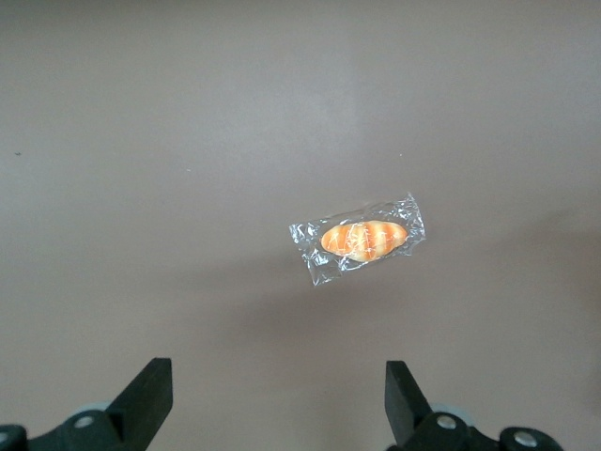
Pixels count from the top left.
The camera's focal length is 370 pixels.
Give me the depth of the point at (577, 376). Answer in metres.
About 0.630 metres.

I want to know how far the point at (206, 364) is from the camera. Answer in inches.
About 24.1 inches.

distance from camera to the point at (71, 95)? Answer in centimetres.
About 55.0 centimetres.

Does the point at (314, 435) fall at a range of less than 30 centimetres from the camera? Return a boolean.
False

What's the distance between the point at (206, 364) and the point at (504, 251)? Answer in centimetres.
About 53.1 centimetres.

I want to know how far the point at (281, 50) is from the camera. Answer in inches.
About 21.5 inches.

